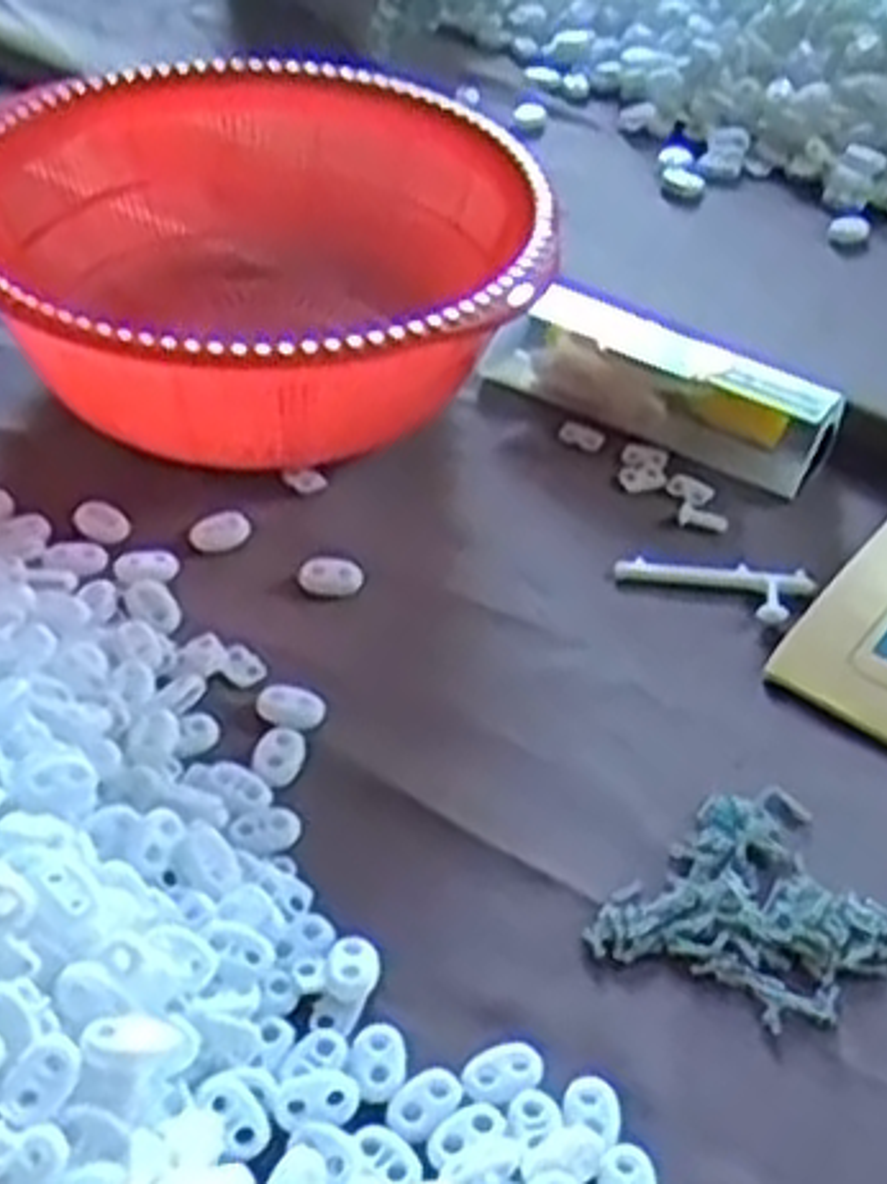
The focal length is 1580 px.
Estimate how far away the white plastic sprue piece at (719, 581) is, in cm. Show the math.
Edges: (611, 573), (813, 595)
Actual span ~ 7.7 cm
Apparent span = sqrt((813 - 611)**2 + (595 - 573)**2) = 203 px
Depth = focal length * actual span / apparent span = 1580 * 7.7 / 203 = 59.9 cm
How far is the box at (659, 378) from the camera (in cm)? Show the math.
Edges: (505, 328), (820, 454)
Actual span ~ 14.4 cm
Apparent span = sqrt((820 - 505)**2 + (454 - 328)**2) = 339 px
Depth = focal length * actual span / apparent span = 1580 * 14.4 / 339 = 67.1 cm
